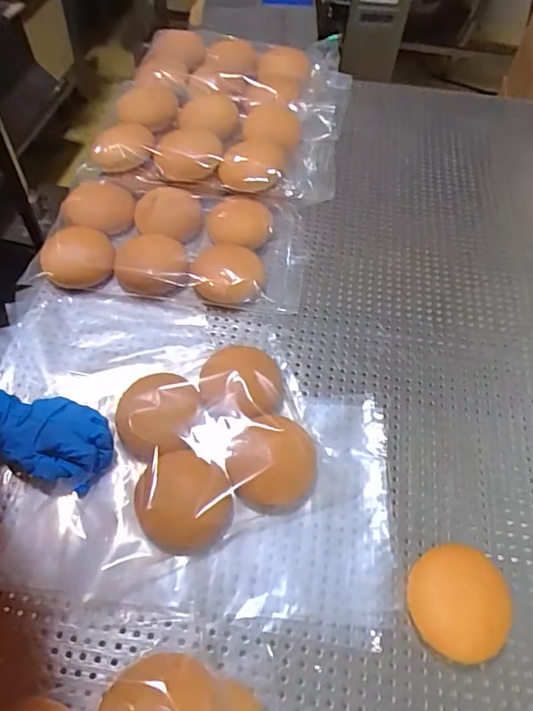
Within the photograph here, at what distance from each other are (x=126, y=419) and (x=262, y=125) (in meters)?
0.563

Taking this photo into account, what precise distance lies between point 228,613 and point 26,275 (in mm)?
498

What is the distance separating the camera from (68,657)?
0.472 meters

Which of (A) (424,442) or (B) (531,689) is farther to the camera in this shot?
(A) (424,442)

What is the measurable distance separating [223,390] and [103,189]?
0.387 m

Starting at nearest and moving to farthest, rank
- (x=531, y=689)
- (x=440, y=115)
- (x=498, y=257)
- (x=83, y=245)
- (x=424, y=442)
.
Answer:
1. (x=531, y=689)
2. (x=424, y=442)
3. (x=83, y=245)
4. (x=498, y=257)
5. (x=440, y=115)

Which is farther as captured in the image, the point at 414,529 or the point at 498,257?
the point at 498,257

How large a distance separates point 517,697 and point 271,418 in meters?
0.347

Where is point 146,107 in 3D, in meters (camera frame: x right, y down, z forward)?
(-0.202, -0.416, 0.872)

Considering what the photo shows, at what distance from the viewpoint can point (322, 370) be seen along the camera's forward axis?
25.99 inches

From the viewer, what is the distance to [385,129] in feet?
3.215

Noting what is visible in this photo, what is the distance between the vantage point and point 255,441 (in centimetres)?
56.0

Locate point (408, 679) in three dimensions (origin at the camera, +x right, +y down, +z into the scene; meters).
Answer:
(0.132, 0.301, 0.482)

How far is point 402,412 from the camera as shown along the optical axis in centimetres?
63.4

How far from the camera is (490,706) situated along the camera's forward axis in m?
0.472

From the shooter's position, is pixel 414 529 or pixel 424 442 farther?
pixel 424 442

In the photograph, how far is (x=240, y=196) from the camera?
2.541ft

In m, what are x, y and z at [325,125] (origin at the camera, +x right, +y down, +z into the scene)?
(0.098, -0.384, 0.868)

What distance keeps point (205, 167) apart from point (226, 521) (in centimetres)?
50.5

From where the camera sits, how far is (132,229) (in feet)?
2.545

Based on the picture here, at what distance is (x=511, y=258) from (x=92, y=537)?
699mm

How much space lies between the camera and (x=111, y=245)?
0.732 metres

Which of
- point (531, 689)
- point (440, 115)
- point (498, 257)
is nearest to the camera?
point (531, 689)
